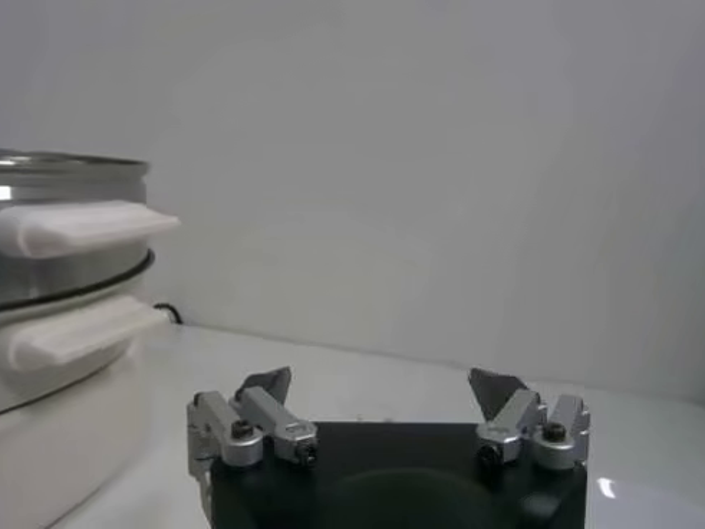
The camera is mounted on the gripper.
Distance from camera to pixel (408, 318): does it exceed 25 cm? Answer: Yes
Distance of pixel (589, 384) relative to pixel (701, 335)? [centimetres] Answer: About 13.0 cm
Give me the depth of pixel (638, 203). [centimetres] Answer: About 49.9 cm
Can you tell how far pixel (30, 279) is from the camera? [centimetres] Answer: About 24.3 cm
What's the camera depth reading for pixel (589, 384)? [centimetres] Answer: About 54.8 cm
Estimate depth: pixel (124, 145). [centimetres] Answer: About 61.7 cm
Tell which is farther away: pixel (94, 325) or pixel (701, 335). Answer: Pixel (701, 335)
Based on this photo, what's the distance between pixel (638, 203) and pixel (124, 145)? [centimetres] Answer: About 62.4 cm
